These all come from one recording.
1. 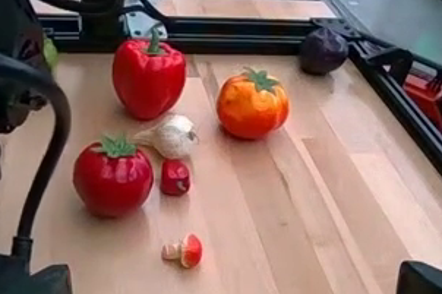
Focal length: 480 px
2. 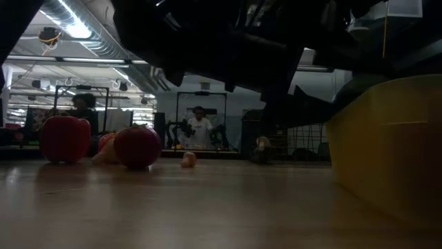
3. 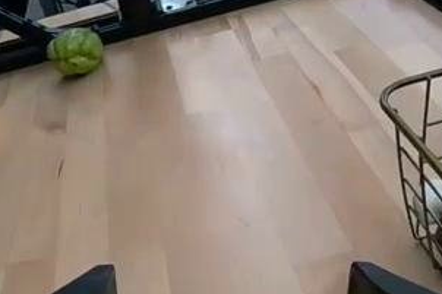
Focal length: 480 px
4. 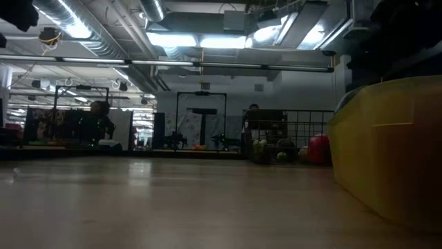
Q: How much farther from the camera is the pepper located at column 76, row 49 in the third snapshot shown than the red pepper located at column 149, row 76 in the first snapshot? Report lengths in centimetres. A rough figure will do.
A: 12 cm
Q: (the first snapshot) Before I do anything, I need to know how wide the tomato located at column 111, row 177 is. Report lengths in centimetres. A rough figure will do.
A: 7 cm
